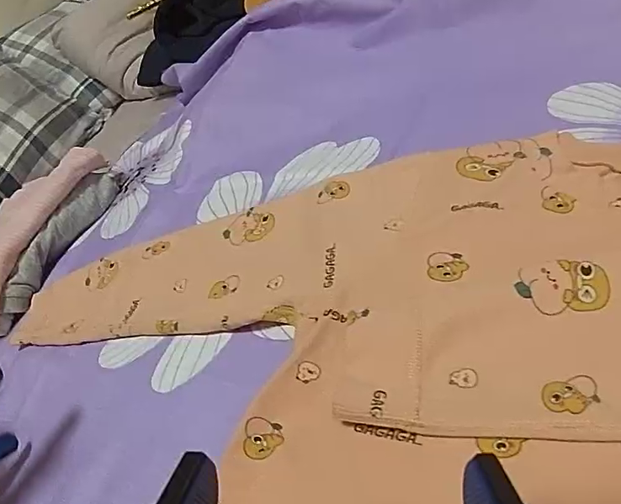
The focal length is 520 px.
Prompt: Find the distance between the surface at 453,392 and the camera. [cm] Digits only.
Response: 22.5

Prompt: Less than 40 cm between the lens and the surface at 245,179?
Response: No

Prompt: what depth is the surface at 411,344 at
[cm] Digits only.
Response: 25.5

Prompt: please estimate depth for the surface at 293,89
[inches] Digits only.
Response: 21.3

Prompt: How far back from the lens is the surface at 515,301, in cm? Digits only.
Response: 25.0

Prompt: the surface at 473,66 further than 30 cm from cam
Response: Yes

